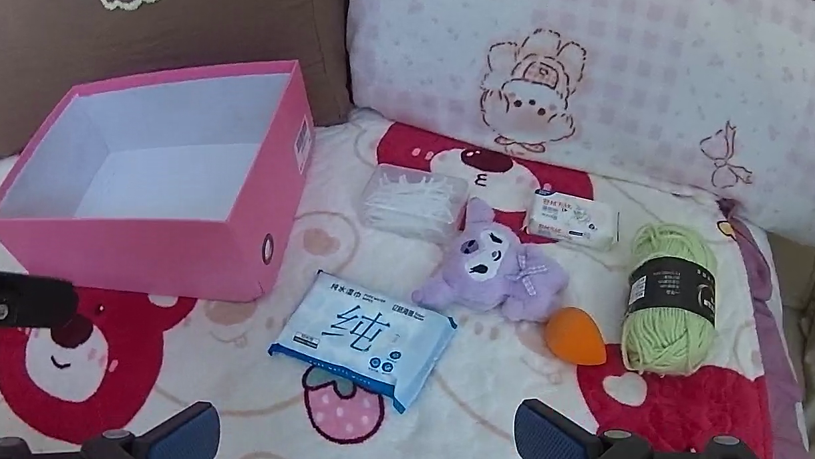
Question: Judging from the image, how far is the green yarn ball at (663, 340) from the orange sponge egg at (573, 337)?
A) 14.5 centimeters
B) 7.0 centimeters
Answer: B)

Question: What's the spatial distance between the purple plush toy at (488, 270) and the pink box at (165, 182)?
A) 59.0 centimeters
B) 36.6 centimeters
Answer: B)

Question: Say which is nearer to the lens: the pink box at (165, 182) or the wet-wipe pack at (373, 340).
A) the wet-wipe pack
B) the pink box
Answer: A)

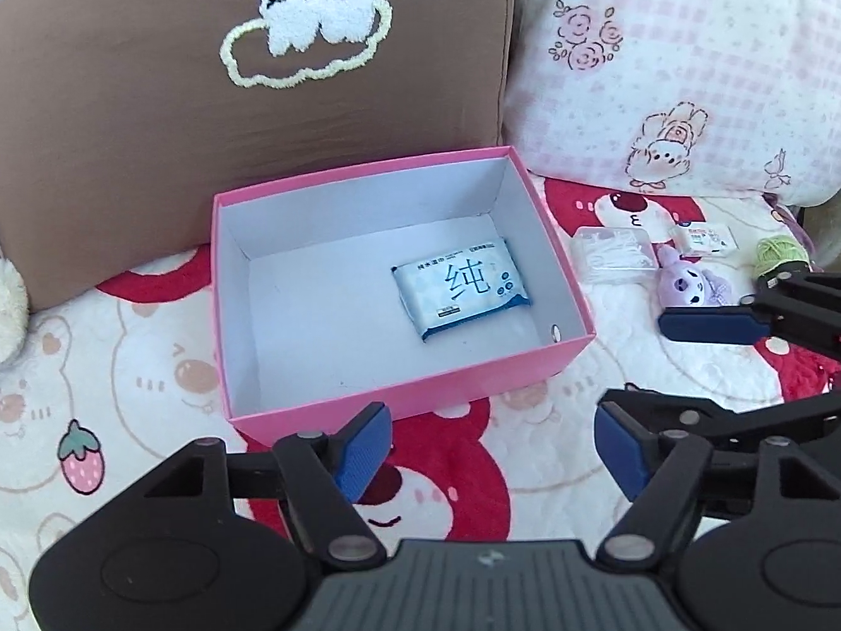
Question: Judging from the image, how far is the purple plush toy at (685, 283) from the pink box at (317, 337)?
A) 308.8 centimeters
B) 39.2 centimeters
C) 77.9 centimeters
D) 155.1 centimeters
Answer: B)

Question: What's the spatial distance between the white wet-wipe pack at (450, 289) and the pink-checked pillow at (689, 58)?
A) 36.7 centimeters
B) 75.6 centimeters
Answer: A)

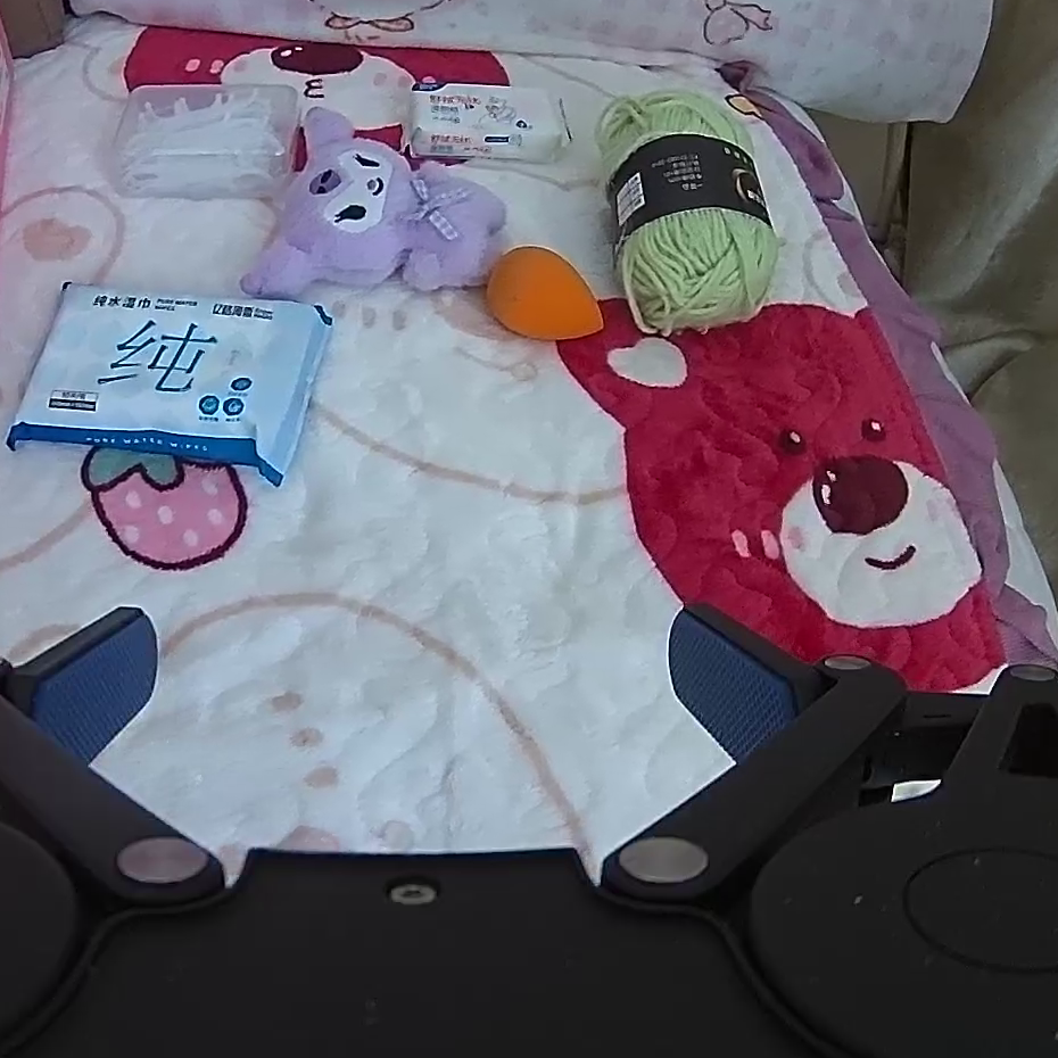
Question: Judging from the image, how far is the purple plush toy at (364, 220) from the orange sponge egg at (542, 297)?
A) 8.5 centimeters
B) 4.1 centimeters
Answer: A)

Question: What's the spatial distance between the green yarn ball at (693, 271) and the wet-wipe pack at (149, 373)?
A) 49.5 centimeters
B) 23.2 centimeters
Answer: B)

